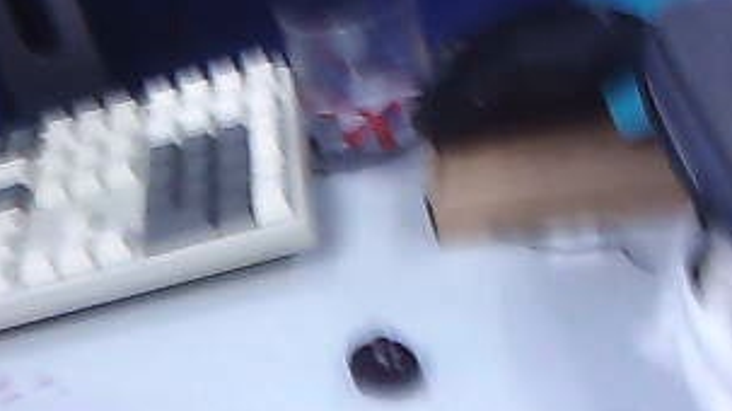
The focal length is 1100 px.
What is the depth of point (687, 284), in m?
0.383
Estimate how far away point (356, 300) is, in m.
0.516
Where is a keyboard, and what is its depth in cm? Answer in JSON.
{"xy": [117, 199], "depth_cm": 57.2}
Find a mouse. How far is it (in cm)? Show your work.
Location: (535, 71)
Opposite edges: (517, 12), (540, 124)
Apparent size = √((540 − 517)² + (124 − 12)²) = 114 px
True size ≈ 5.5 cm
Depth = focal length × true size / apparent size = 1100 × 5.5 / 114 = 53.1 cm
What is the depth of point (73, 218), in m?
0.568
